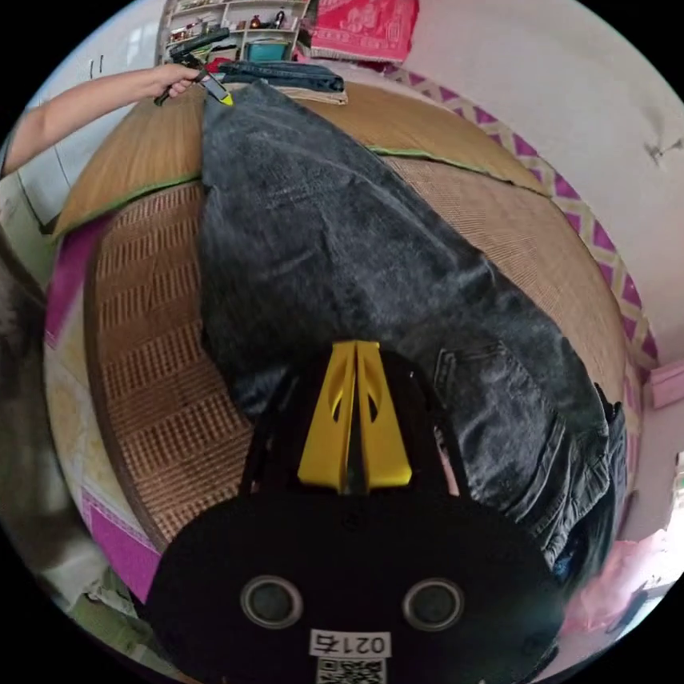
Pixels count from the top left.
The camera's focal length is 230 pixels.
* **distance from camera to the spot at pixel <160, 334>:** 21.4 cm.
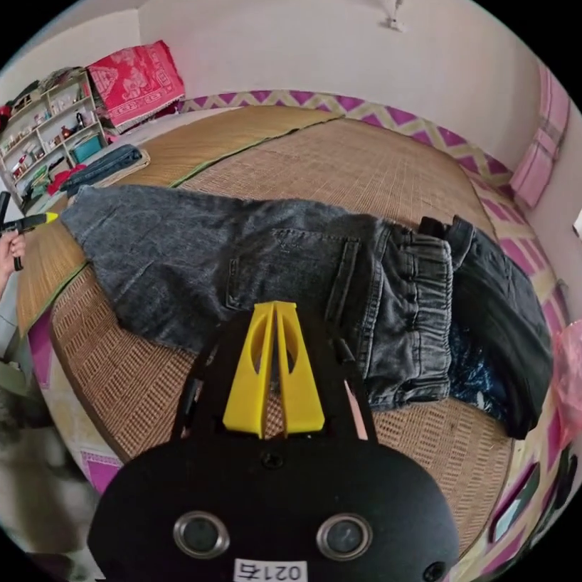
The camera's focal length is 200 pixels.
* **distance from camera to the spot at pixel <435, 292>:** 27.5 cm.
